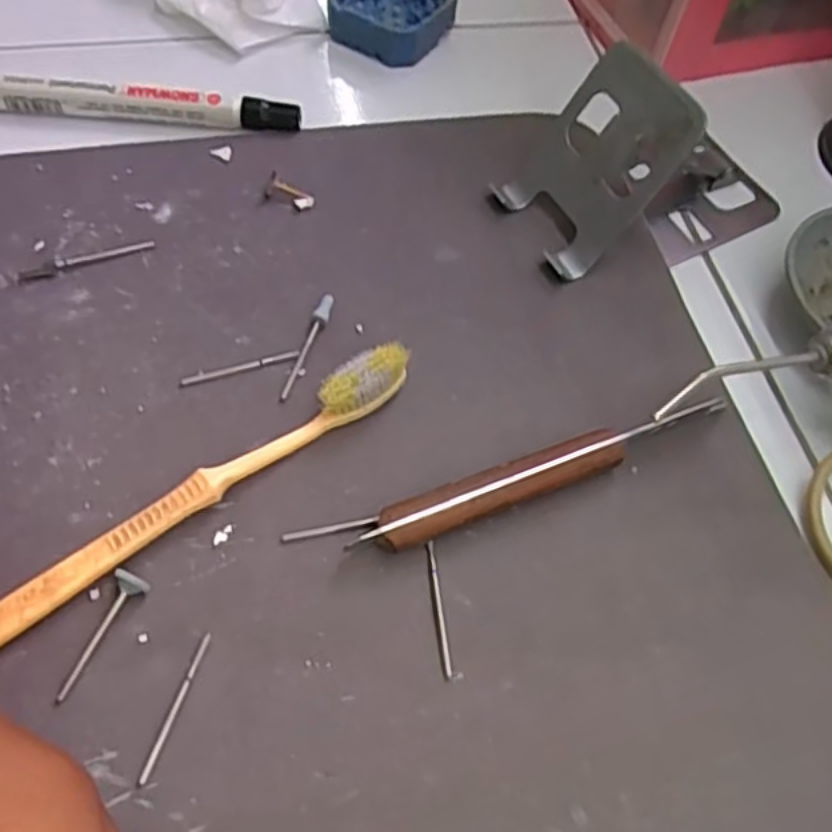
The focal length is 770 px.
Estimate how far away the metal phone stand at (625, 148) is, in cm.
32.2
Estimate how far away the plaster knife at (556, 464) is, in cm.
26.5
